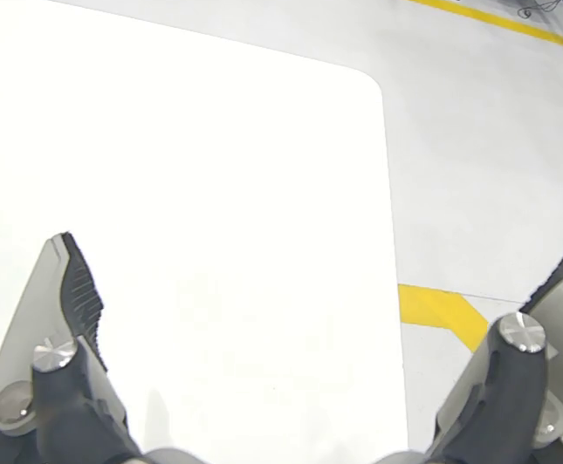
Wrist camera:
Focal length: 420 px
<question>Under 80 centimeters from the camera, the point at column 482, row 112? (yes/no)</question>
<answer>no</answer>
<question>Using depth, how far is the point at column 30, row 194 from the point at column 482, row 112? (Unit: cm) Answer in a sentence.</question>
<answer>Going straight from the point at column 30, row 194 to the point at column 482, row 112 covers 148.7 centimeters.</answer>
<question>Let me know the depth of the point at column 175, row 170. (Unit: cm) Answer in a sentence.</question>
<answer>From the viewpoint of this photo, the point at column 175, row 170 is 32.9 centimeters away.</answer>
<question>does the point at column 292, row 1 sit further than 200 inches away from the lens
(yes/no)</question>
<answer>no</answer>
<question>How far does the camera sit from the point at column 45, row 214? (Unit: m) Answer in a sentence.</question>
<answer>Seen from the camera, the point at column 45, row 214 lies at a depth of 0.293 meters.</answer>
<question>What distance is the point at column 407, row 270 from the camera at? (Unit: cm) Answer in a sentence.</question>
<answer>Seen from the camera, the point at column 407, row 270 lies at a depth of 104.7 centimeters.</answer>
